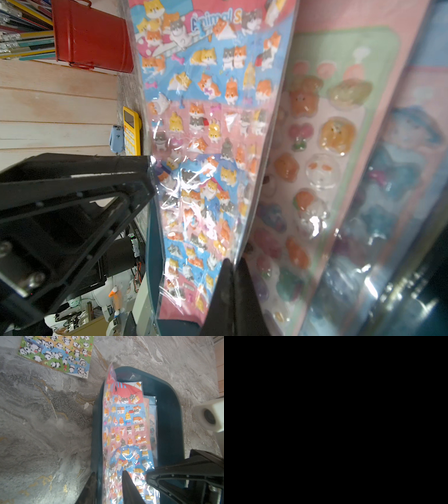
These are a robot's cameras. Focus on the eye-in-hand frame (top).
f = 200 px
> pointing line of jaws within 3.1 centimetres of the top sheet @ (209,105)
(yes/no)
No
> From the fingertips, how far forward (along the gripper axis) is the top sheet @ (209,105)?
Roughly 4.7 centimetres.
